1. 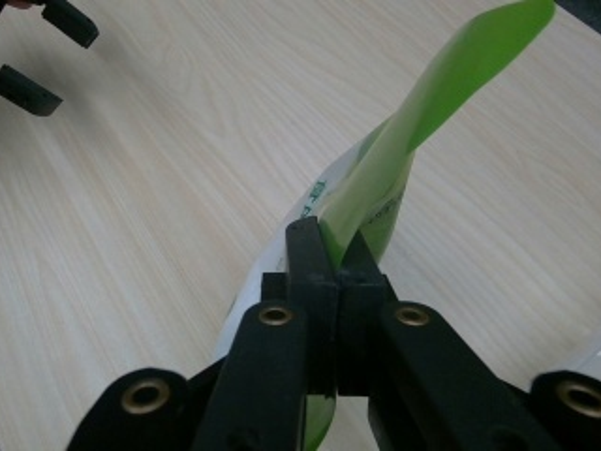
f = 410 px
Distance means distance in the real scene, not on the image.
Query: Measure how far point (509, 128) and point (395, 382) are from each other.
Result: roughly 351 millimetres
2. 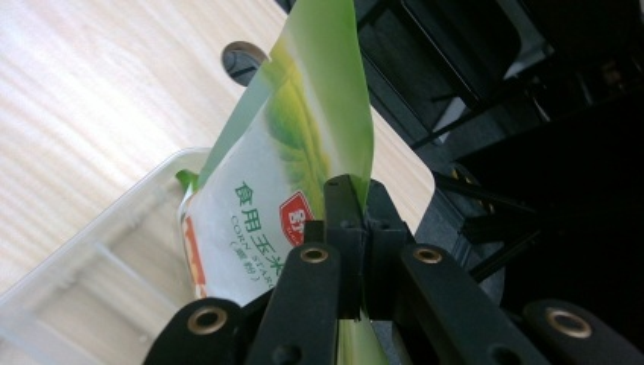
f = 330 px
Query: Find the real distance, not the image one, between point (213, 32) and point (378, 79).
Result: roughly 1172 millimetres
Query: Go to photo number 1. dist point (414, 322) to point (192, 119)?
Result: roughly 323 millimetres
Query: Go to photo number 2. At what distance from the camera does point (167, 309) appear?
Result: roughly 234 millimetres
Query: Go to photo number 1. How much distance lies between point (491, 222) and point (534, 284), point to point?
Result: roughly 53 millimetres
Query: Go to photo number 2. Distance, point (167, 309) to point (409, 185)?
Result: roughly 276 millimetres
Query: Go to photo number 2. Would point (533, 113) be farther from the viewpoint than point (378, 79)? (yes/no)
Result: yes
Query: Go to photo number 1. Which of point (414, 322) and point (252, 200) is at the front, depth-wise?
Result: point (414, 322)
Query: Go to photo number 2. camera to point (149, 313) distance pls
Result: roughly 228 millimetres
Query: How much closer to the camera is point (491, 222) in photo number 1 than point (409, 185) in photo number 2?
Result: 69 millimetres
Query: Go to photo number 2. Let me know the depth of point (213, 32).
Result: roughly 310 millimetres
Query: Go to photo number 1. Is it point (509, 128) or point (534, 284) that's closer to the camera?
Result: point (534, 284)
